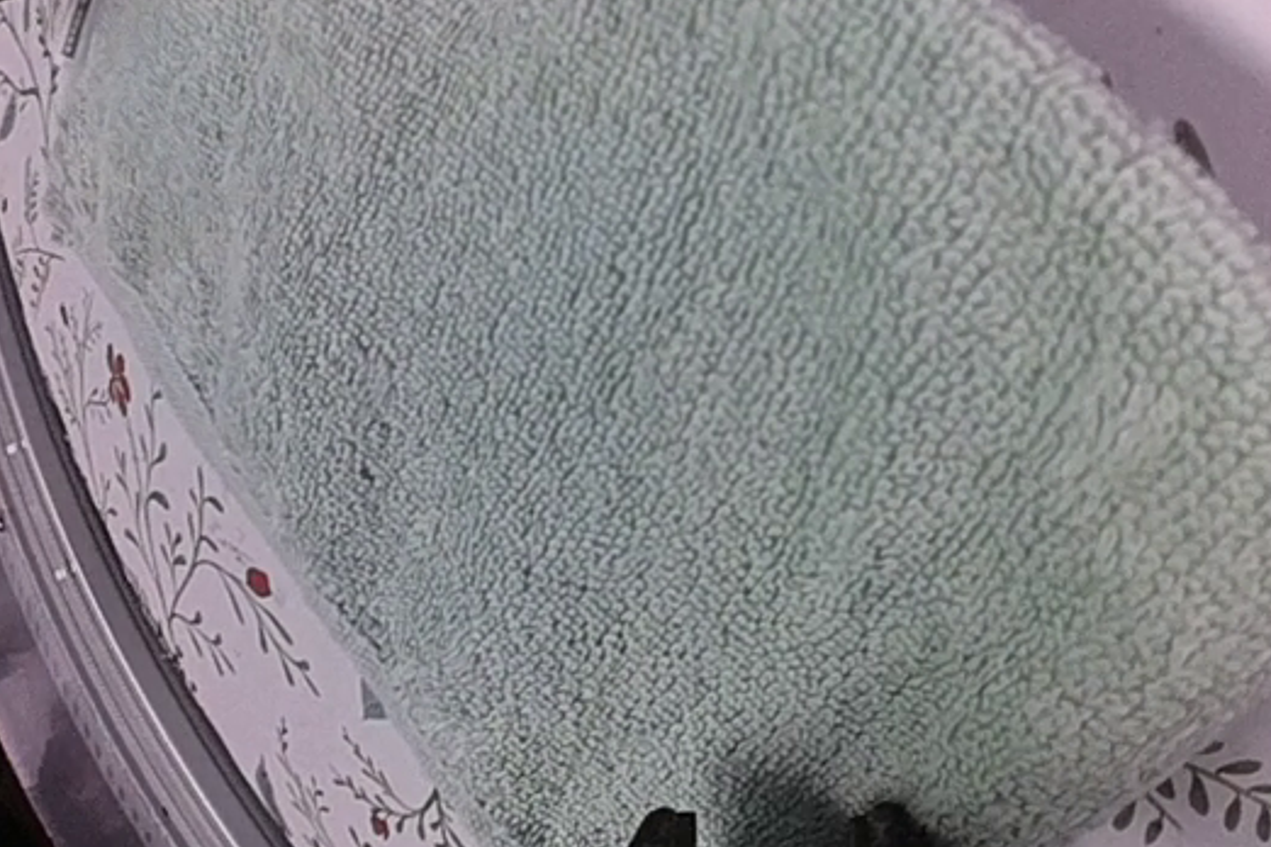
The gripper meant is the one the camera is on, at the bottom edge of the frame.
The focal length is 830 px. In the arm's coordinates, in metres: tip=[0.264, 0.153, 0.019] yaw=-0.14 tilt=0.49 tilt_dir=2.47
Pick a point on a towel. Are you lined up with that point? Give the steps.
Towel: pixel (775, 422)
Spot straight below the gripper: (778, 831)
Gap right in the image: about 0.001 m
Gap up in the image: about 0.052 m
Image right, in the arm's axes = (cos(yaw), sin(yaw)) = (cos(-0.14), sin(-0.14)) = (0.990, -0.140)
Image up, in the arm's axes = (-sin(yaw), cos(yaw)) = (0.140, 0.990)
Move = gap right * image right + gap up * image up = 0.001 * (0.990, -0.140) + 0.052 * (0.140, 0.990) = (0.008, 0.051) m
Target = tip + move = (0.264, 0.153) + (0.008, 0.051) = (0.272, 0.204) m
Distance to move = sqrt(0.008^2 + 0.051^2) = 0.052 m
Lined up (within 0.02 m)? 0.052 >= 0.02, so no
